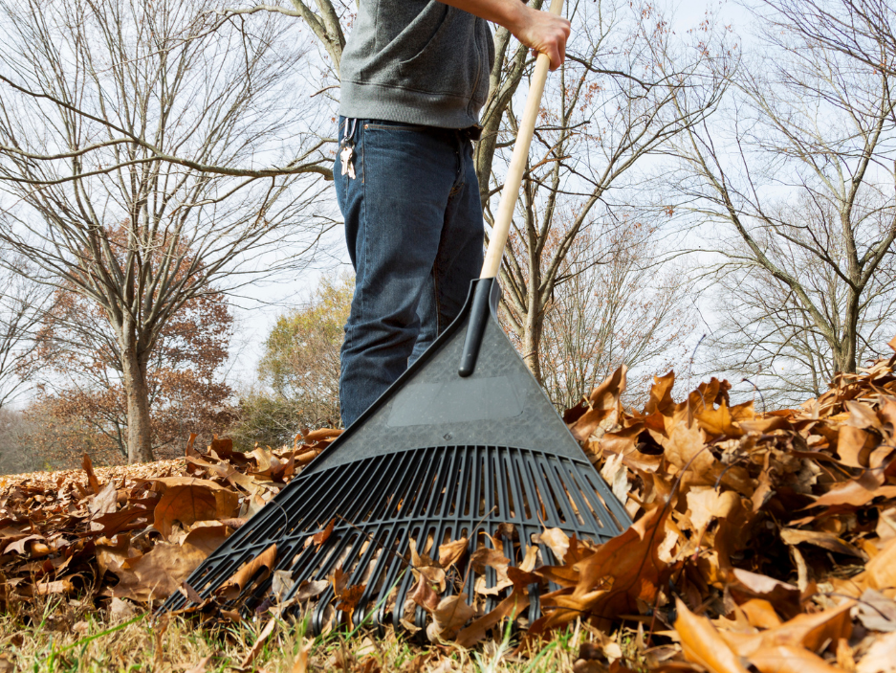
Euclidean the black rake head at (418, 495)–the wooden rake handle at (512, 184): 0.64 metres
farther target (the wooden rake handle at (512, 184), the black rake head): the wooden rake handle
